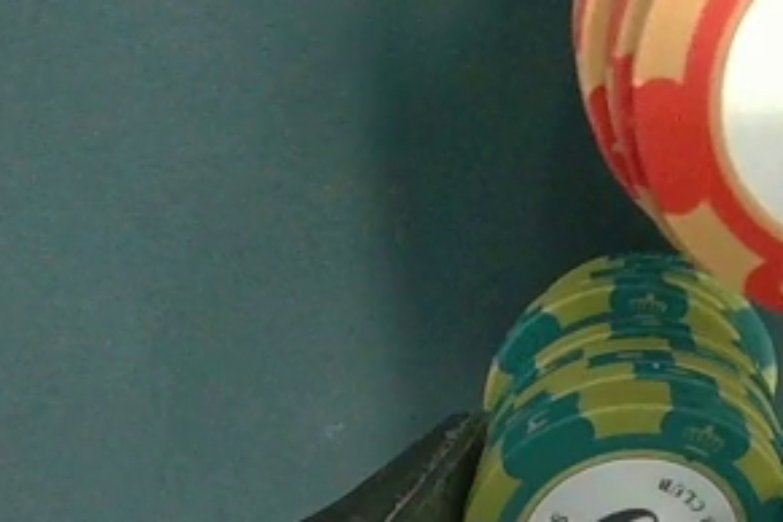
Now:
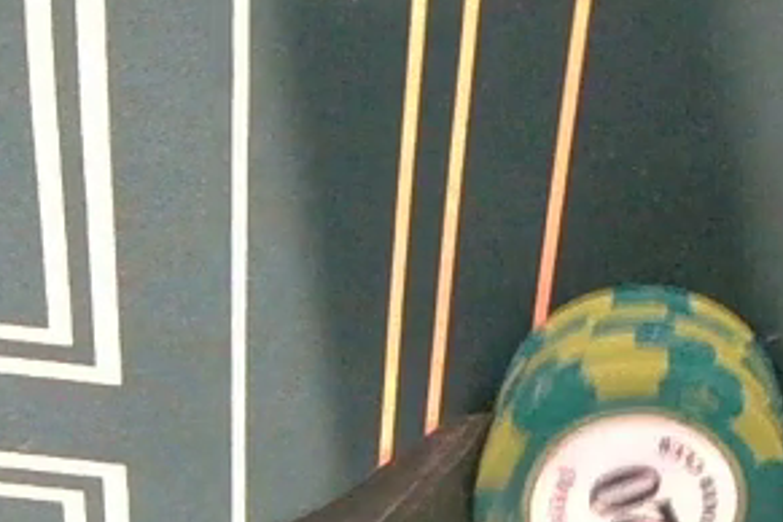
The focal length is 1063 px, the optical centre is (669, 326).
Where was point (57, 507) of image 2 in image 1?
out of view
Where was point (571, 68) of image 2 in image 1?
out of view
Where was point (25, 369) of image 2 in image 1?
out of view
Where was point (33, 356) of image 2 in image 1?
out of view
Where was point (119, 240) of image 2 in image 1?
out of view
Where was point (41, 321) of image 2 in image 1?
out of view
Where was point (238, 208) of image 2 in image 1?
out of view
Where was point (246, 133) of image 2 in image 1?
out of view
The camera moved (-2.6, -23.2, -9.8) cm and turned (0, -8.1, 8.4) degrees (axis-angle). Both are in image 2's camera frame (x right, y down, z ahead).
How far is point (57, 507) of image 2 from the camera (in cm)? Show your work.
In image 1: out of view, so can't triangulate
Depth ~ 15.2 cm
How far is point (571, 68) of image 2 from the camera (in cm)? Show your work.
In image 1: out of view, so can't triangulate
Depth ~ 12.9 cm
